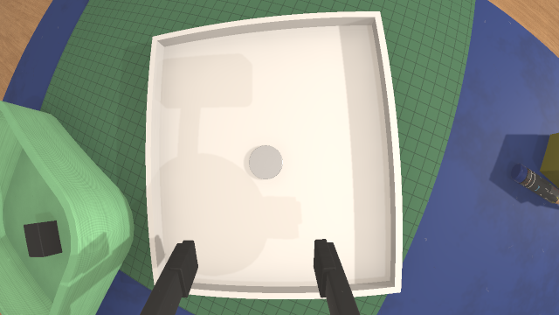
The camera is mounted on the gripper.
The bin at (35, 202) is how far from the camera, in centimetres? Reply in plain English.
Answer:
The camera sees the bin at (35, 202) at a depth of 23.2 centimetres.
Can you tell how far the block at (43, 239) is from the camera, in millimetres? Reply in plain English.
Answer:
The camera is separated from the block at (43, 239) by 202 millimetres.
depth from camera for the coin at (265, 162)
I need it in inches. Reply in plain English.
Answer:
From the viewpoint of this photo, the coin at (265, 162) is 8.0 inches away.
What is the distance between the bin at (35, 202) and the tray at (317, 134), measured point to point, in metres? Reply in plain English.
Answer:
In the real scene, the bin at (35, 202) and the tray at (317, 134) are separated by 0.296 metres, point to point.
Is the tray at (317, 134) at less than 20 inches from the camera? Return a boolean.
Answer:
true
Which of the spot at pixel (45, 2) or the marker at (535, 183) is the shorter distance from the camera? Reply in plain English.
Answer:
Comparing the spot at pixel (45, 2) and the marker at (535, 183), the smaller distance from the camera belongs to the marker at (535, 183).
